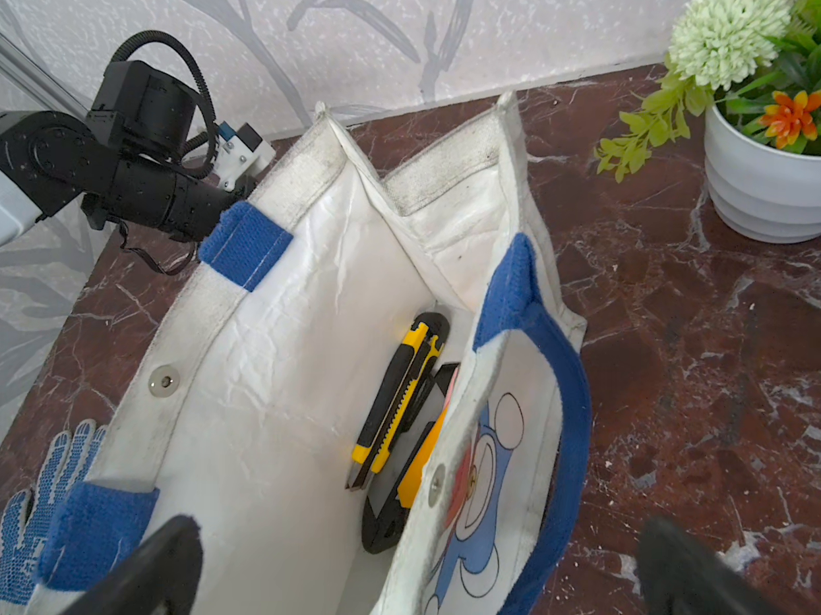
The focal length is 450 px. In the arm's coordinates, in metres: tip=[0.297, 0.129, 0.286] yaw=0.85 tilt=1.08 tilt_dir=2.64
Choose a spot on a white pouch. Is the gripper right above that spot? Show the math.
White pouch: at (344, 250)
Spot straight below the gripper: (548, 571)
Offset right in the image ≈ -0.091 m
Offset up in the image ≈ 0.164 m
Image right, in the arm's axes = (cos(yaw), sin(yaw)) = (cos(0.85), sin(0.85)) = (0.660, 0.751)
Image up, in the arm's axes = (-sin(yaw), cos(yaw)) = (-0.751, 0.660)
Move = offset right × image right + offset up × image up = -0.091 × (0.660, 0.751) + 0.164 × (-0.751, 0.660) = (-0.183, 0.040) m
Target = tip + move = (0.297, 0.129) + (-0.183, 0.040) = (0.114, 0.169) m
Length of the move = √((-0.183)² + 0.040²) = 0.187 m
Lined up (within 0.02 m)? 0.187 ≥ 0.02, so no
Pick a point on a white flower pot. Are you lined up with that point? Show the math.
White flower pot: at (783, 195)
Spot straight below the gripper: (548, 571)
Offset right in the image ≈ 0.187 m
Offset up in the image ≈ 0.201 m
Image right, in the arm's axes = (cos(yaw), sin(yaw)) = (cos(0.85), sin(0.85)) = (0.660, 0.751)
Image up, in the arm's axes = (-sin(yaw), cos(yaw)) = (-0.751, 0.660)
Move = offset right × image right + offset up × image up = 0.187 × (0.660, 0.751) + 0.201 × (-0.751, 0.660) = (-0.028, 0.273) m
Target = tip + move = (0.297, 0.129) + (-0.028, 0.273) = (0.269, 0.402) m
Length of the move = √((-0.028)² + 0.273²) = 0.274 m
Lined up (within 0.02 m)? 0.274 ≥ 0.02, so no
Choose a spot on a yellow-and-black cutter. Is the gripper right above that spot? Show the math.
Yellow-and-black cutter: at (410, 368)
Spot straight below the gripper: (548, 571)
Offset right in the image ≈ -0.101 m
Offset up in the image ≈ 0.143 m
Image right, in the arm's axes = (cos(yaw), sin(yaw)) = (cos(0.85), sin(0.85)) = (0.660, 0.751)
Image up, in the arm's axes = (-sin(yaw), cos(yaw)) = (-0.751, 0.660)
Move = offset right × image right + offset up × image up = -0.101 × (0.660, 0.751) + 0.143 × (-0.751, 0.660) = (-0.174, 0.019) m
Target = tip + move = (0.297, 0.129) + (-0.174, 0.019) = (0.123, 0.148) m
Length of the move = √((-0.174)² + 0.019²) = 0.175 m
Lined up (within 0.02 m)? 0.175 ≥ 0.02, so no
